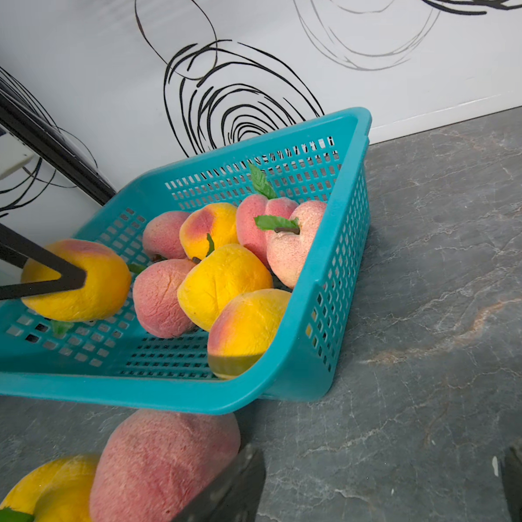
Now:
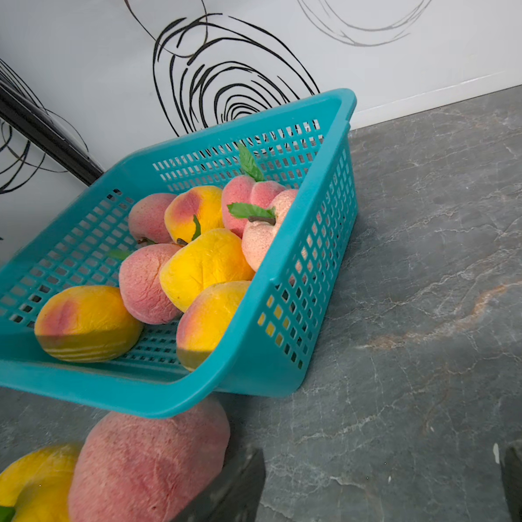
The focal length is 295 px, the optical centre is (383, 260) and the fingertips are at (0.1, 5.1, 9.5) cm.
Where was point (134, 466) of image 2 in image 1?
[151, 470]
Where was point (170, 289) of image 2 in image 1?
[186, 304]
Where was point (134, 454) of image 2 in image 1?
[152, 458]
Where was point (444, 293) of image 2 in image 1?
[444, 309]
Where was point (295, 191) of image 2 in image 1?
[318, 202]
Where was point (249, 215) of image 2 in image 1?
[274, 226]
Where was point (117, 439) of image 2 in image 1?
[136, 443]
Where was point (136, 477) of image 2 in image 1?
[153, 480]
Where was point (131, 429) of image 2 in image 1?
[149, 434]
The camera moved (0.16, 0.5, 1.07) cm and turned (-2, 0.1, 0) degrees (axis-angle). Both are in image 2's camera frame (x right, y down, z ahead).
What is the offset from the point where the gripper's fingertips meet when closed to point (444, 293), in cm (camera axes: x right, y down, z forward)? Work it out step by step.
Match in image 1: (444, 309)
Lens distortion: small
Corrected for the turn = (444, 309) rotated by (2, -0.1, 0) degrees = (443, 298)
Disparity in y = 298 − 293 = 5 px, too small to triangulate
Depth ≈ 23.4 cm
Right of the camera = (x − centre x) × depth ÷ focal length = (444 − 383) × 23.4 ÷ 295 = 4.8 cm
Down from the camera = (y − centre y) × depth ÷ focal length = (293 − 260) × 23.4 ÷ 295 = 2.6 cm
From the fingertips = (right, down, depth) − fingertips = (4.8, 2.6, 23.4) − (0.1, 5.1, 9.5) = (4.7, -2.5, 13.9) cm
Would closing now pinch that exact spot? no
